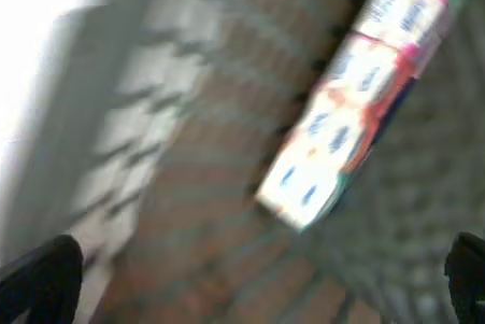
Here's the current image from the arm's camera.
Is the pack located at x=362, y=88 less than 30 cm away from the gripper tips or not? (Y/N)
Y
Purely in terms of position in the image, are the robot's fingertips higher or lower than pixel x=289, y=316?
higher
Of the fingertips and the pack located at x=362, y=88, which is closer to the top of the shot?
the pack located at x=362, y=88
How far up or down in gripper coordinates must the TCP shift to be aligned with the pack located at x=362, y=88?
2.1 cm down
